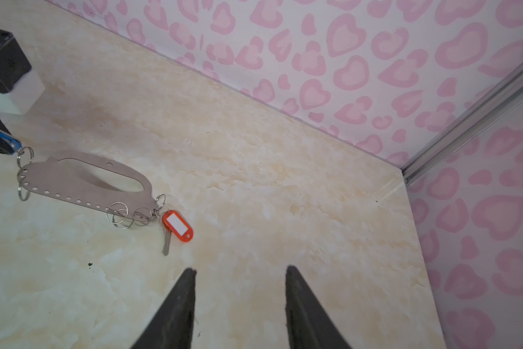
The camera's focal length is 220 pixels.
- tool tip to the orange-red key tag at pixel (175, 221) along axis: 16.1 cm.
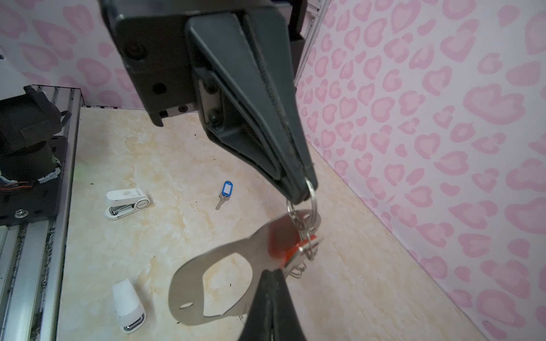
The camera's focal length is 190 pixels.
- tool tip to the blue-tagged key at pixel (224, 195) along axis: 32.5 cm.
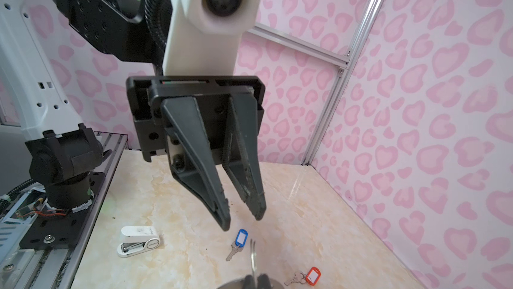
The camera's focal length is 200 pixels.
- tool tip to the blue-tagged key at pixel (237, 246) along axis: 25.6 cm.
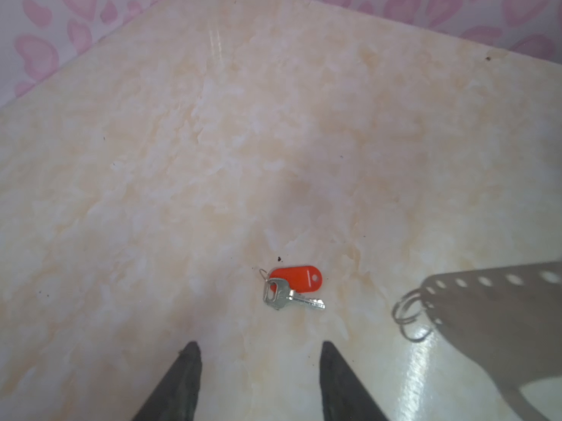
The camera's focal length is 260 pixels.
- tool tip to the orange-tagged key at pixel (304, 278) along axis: 11.9 cm.
